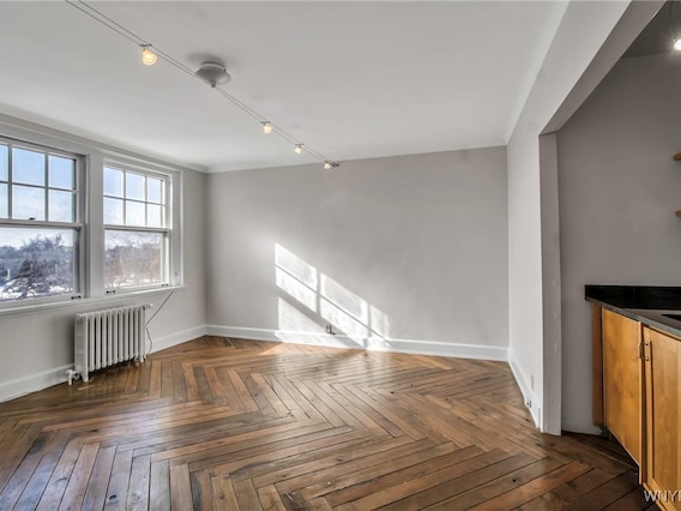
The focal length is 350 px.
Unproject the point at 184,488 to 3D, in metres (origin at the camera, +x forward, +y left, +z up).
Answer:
(1.90, 0.86, -1.27)

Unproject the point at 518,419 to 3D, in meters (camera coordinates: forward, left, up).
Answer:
(2.69, -1.34, -1.23)

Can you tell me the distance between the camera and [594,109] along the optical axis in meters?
2.45

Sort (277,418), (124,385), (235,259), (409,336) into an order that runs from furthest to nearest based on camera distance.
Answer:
(235,259) > (409,336) > (124,385) > (277,418)

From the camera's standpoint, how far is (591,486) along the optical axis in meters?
1.94

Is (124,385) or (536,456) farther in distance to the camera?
(124,385)

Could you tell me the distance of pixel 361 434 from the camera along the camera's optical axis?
248cm

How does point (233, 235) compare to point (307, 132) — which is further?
point (233, 235)

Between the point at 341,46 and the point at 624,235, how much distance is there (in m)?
2.21

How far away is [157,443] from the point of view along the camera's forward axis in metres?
2.34

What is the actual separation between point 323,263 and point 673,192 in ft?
11.2

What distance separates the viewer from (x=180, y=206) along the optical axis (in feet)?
15.9

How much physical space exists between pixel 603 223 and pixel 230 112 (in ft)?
9.81

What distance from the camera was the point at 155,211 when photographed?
4630mm

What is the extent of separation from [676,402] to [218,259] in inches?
195

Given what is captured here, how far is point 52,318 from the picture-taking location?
337 cm

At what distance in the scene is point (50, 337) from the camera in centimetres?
335

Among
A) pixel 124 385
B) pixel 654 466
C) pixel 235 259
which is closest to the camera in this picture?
pixel 654 466

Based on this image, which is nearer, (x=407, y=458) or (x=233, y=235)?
(x=407, y=458)

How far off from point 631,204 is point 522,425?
5.59 ft

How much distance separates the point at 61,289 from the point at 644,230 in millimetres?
5014

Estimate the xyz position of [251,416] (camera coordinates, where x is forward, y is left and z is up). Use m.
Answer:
(2.73, 0.70, -1.26)

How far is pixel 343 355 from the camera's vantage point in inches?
169
